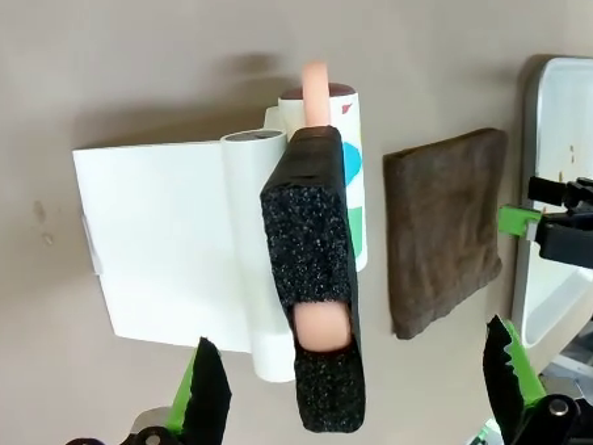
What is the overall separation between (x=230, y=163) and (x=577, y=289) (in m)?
0.690

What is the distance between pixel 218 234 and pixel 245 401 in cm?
16.5

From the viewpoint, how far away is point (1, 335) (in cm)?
20.6

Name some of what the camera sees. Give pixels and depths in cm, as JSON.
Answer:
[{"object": "handle", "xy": [316, 96], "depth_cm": 19.3}]

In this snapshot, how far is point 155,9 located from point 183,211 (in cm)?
10.7

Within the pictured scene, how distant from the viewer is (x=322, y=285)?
11.9 cm

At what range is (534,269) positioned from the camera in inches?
22.11

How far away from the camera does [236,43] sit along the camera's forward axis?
9.90 inches

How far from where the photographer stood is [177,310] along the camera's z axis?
223 millimetres

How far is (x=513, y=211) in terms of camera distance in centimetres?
36.6

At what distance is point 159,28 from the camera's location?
0.223 m

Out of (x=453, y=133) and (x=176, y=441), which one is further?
(x=453, y=133)

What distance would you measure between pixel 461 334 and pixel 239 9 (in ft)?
1.274

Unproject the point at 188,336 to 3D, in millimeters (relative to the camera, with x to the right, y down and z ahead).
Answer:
(-54, 56, 227)

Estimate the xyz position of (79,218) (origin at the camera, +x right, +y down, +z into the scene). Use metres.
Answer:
(-0.109, -0.002, 0.222)

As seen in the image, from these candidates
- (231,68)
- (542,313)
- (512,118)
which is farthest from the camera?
(542,313)

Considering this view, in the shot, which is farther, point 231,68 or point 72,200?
point 231,68

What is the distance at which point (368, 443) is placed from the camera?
416 mm
